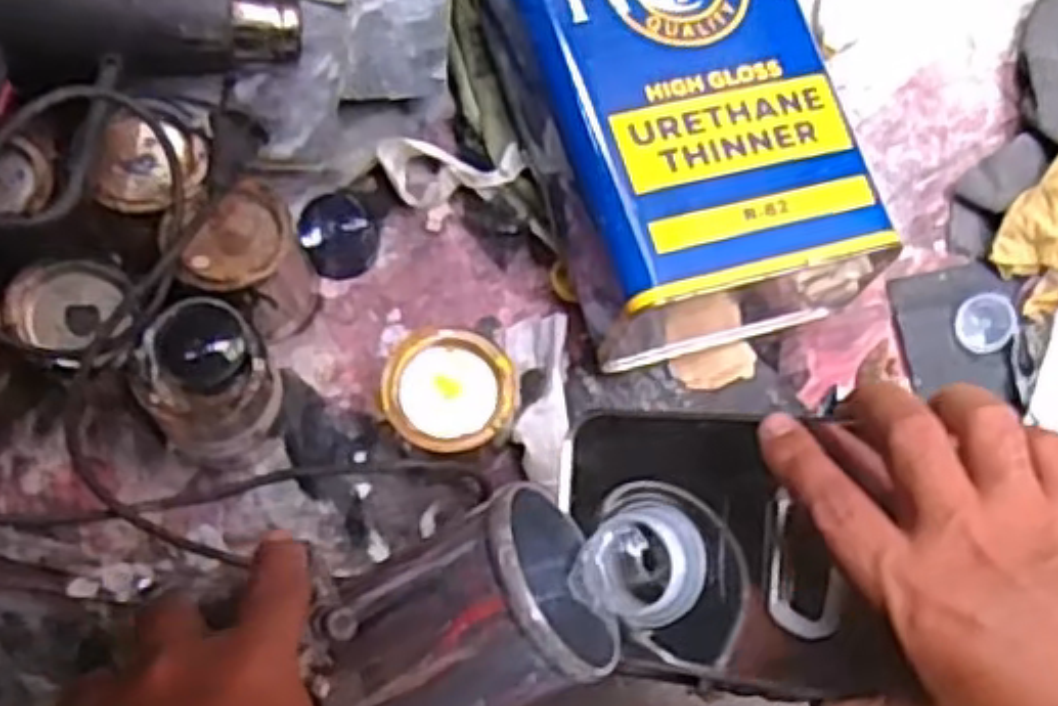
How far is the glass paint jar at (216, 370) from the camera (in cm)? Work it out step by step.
Edges: (207, 296), (207, 464)
Actual size ~ 9.5 cm
Size in the image = 464 - 296 = 168 px
Focal length ~ 1180 px
Distance from the camera = focal length * actual size / size in the image = 1180 * 9.5 / 168 = 66.7 cm
